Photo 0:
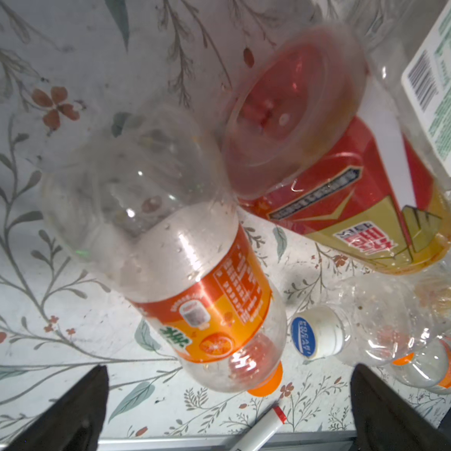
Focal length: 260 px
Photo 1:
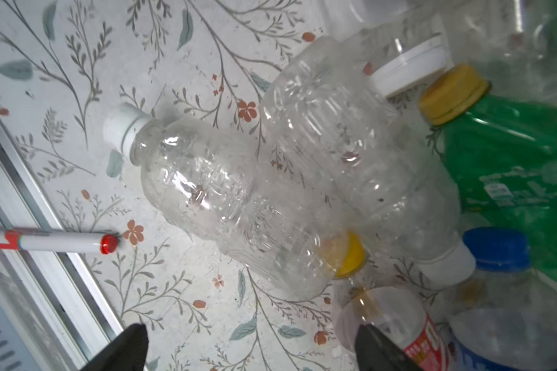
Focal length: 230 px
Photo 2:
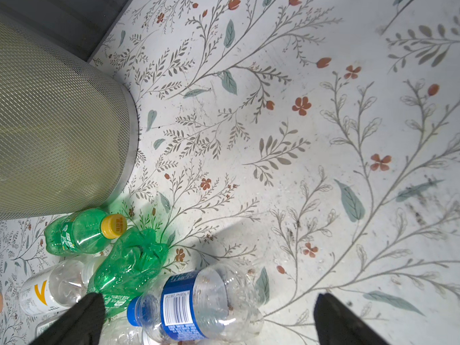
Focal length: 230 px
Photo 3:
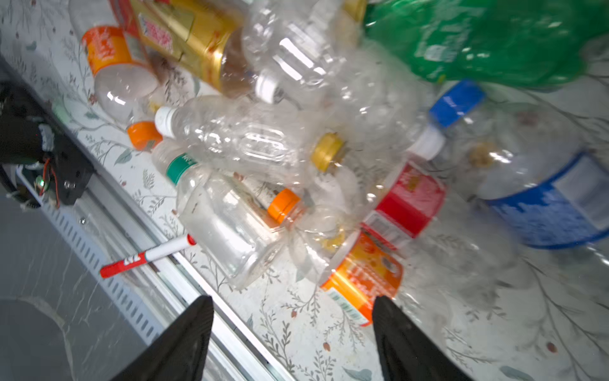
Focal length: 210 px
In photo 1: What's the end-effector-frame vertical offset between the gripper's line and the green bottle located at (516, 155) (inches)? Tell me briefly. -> Moving 2.0 inches up aligns it.
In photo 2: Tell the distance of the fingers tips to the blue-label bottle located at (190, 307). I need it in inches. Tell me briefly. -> That's about 4.6 inches.
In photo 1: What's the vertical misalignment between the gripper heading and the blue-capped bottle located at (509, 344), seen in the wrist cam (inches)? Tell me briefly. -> It's 1.9 inches down.
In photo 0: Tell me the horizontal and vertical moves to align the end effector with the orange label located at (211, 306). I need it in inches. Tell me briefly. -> Roughly 0.2 inches left and 0.8 inches up.
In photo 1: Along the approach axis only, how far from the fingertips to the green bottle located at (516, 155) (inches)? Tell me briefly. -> Something like 2.6 inches.
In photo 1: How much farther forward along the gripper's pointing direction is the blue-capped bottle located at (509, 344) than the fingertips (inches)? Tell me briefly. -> Close to 1.2 inches.
